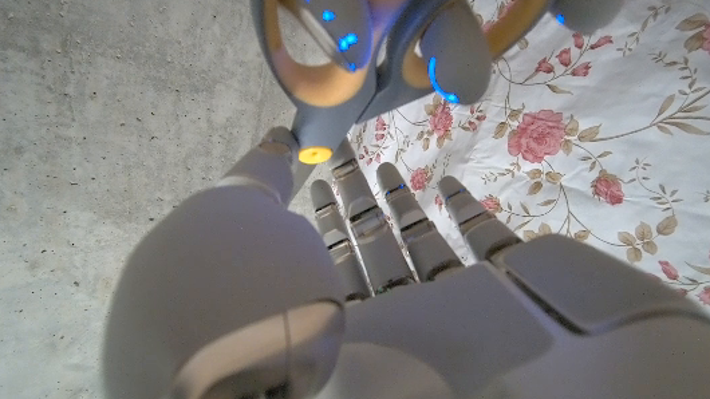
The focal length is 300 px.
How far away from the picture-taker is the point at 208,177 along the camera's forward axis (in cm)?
76.5

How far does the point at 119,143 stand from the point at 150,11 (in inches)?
9.68

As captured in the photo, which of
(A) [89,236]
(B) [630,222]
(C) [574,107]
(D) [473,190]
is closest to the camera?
(B) [630,222]

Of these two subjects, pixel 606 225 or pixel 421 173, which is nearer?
pixel 606 225

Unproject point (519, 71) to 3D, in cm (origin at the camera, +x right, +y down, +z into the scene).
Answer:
(28.3, -20.1, 52.4)

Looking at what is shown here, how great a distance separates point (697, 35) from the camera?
1.228ft

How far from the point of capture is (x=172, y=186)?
0.71m

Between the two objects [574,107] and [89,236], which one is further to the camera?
[89,236]

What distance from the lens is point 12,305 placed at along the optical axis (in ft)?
1.94

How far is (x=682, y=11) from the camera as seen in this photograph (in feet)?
1.26

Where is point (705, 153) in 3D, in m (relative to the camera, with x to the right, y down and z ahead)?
(0.428, -0.051, 0.369)

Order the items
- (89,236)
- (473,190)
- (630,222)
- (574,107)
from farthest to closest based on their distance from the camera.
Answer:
(89,236) > (473,190) > (574,107) > (630,222)

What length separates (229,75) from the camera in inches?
28.21

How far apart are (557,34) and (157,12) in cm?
71.6

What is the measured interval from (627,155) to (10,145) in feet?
3.21

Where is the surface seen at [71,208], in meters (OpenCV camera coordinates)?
(-0.573, 0.017, 0.602)

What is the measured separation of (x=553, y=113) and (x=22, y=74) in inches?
34.20

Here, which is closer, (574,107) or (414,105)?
(574,107)

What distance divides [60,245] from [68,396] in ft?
1.31

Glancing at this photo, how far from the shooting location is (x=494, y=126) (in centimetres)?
54.8

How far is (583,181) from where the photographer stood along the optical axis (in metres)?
0.45

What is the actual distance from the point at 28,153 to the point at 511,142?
855 millimetres

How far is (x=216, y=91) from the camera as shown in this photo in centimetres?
70.7
